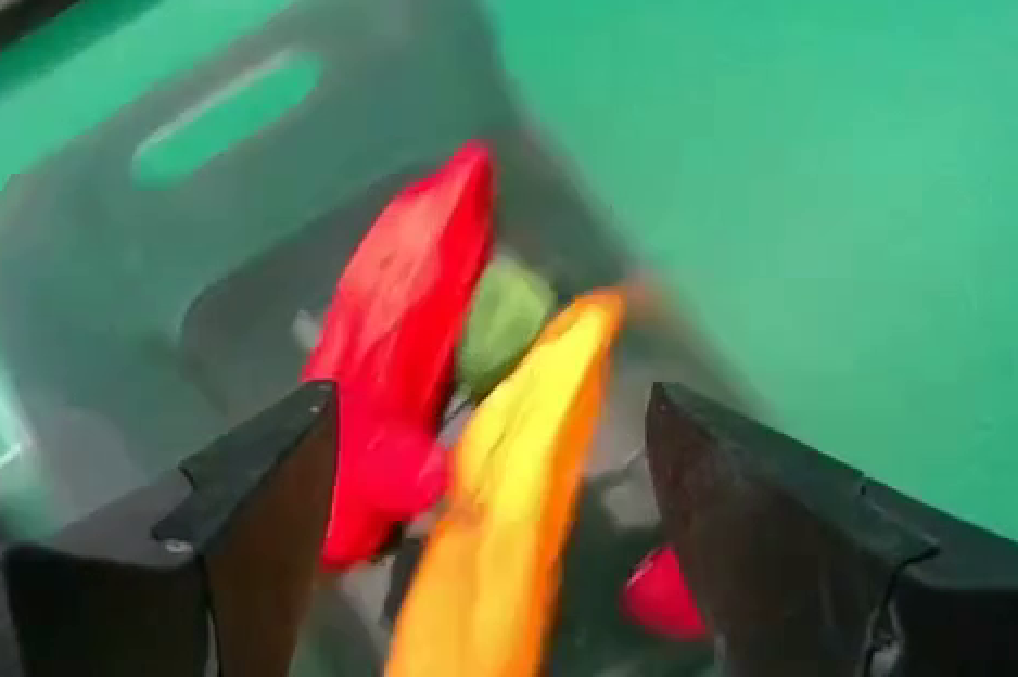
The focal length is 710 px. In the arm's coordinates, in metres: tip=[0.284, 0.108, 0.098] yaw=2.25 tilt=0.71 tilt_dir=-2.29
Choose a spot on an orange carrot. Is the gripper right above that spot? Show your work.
Orange carrot: at (509, 482)
Spot straight below the gripper: (486, 454)
Offset right in the image ≈ 0.005 m
Offset up in the image ≈ -0.007 m
Image right, in the arm's axes = (cos(yaw), sin(yaw)) = (cos(2.25), sin(2.25)) = (-0.628, 0.778)
Image up, in the arm's axes = (-sin(yaw), cos(yaw)) = (-0.778, -0.628)
Move = offset right × image right + offset up × image up = 0.005 × (-0.628, 0.778) + (-0.007) × (-0.778, -0.628) = (0.002, 0.008) m
Goal = tip + move = (0.284, 0.108) + (0.002, 0.008) = (0.286, 0.116) m
Length of the move = √(0.002² + 0.008²) = 0.008 m
Lined up (within 0.02 m)? 0.008 < 0.02, so yes
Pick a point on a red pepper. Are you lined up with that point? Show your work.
Red pepper: at (402, 330)
Spot straight below the gripper: (486, 454)
Offset right in the image ≈ -0.021 m
Offset up in the image ≈ 0.033 m
Image right, in the arm's axes = (cos(yaw), sin(yaw)) = (cos(2.25), sin(2.25)) = (-0.628, 0.778)
Image up, in the arm's axes = (-sin(yaw), cos(yaw)) = (-0.778, -0.628)
Move = offset right × image right + offset up × image up = -0.021 × (-0.628, 0.778) + 0.033 × (-0.778, -0.628) = (-0.012, -0.037) m
Goal = tip + move = (0.284, 0.108) + (-0.012, -0.037) = (0.272, 0.071) m
Length of the move = √((-0.012)² + (-0.037)²) = 0.039 m
Lined up (within 0.02 m)? 0.039 ≥ 0.02, so no
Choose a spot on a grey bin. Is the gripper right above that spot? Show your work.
Grey bin: at (98, 222)
Spot straight below the gripper: (486, 454)
Offset right in the image ≈ -0.141 m
Offset up in the image ≈ 0.093 m
Image right, in the arm's axes = (cos(yaw), sin(yaw)) = (cos(2.25), sin(2.25)) = (-0.628, 0.778)
Image up, in the arm's axes = (-sin(yaw), cos(yaw)) = (-0.778, -0.628)
Move = offset right × image right + offset up × image up = -0.141 × (-0.628, 0.778) + 0.093 × (-0.778, -0.628) = (0.016, -0.168) m
Goal = tip + move = (0.284, 0.108) + (0.016, -0.168) = (0.300, -0.060) m
Length of the move = √(0.016² + (-0.168)²) = 0.169 m
Lined up (within 0.02 m)? 0.169 ≥ 0.02, so no
